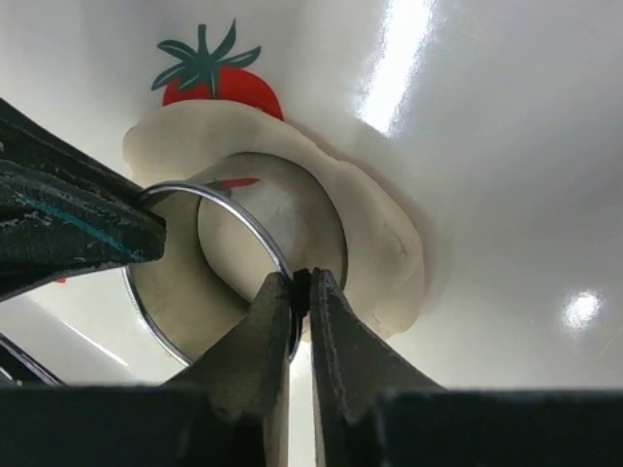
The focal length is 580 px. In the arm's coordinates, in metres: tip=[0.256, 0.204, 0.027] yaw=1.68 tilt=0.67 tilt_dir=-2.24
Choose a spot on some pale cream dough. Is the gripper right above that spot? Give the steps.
Pale cream dough: pixel (195, 132)
Where the gripper would land: (333, 255)
Gap right in the image ≈ -0.049 m
Gap up in the image ≈ 0.028 m
Image right, in the arm's axes = (cos(yaw), sin(yaw)) = (cos(1.68), sin(1.68)) = (-0.109, 0.994)
Image up, in the arm's axes = (-sin(yaw), cos(yaw)) = (-0.994, -0.109)
Move = gap right × image right + gap up × image up = -0.049 × (-0.109, 0.994) + 0.028 × (-0.994, -0.109) = (-0.022, -0.052) m
New position = tip + move = (0.256, 0.204) + (-0.022, -0.052) = (0.234, 0.152) m
Length of the move = √((-0.022)² + (-0.052)²) = 0.056 m
Lined up (within 0.02 m)? 0.056 ≥ 0.02, so no
